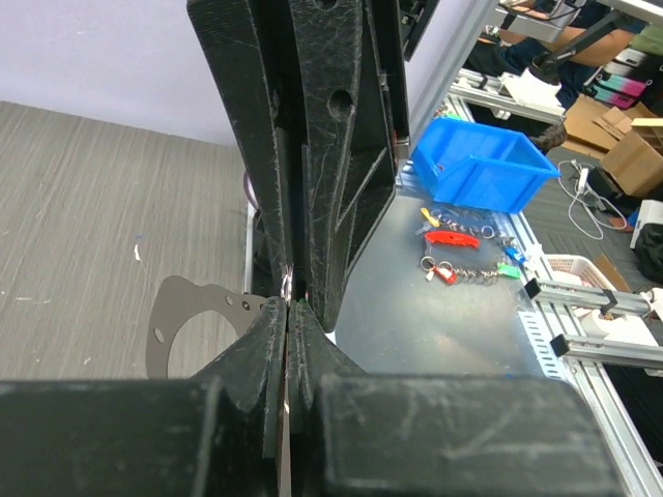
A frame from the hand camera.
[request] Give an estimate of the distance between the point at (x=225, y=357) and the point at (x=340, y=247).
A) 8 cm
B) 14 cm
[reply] A) 8 cm
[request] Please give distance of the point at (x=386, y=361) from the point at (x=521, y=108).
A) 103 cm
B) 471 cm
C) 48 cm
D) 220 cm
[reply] A) 103 cm
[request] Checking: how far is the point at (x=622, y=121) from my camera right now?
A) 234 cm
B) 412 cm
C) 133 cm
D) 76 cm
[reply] B) 412 cm
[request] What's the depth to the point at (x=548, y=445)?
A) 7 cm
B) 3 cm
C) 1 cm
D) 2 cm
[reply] B) 3 cm
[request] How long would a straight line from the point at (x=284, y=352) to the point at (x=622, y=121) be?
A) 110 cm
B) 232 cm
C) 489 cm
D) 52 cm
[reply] C) 489 cm
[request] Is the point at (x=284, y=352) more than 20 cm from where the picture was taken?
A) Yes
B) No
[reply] B) No
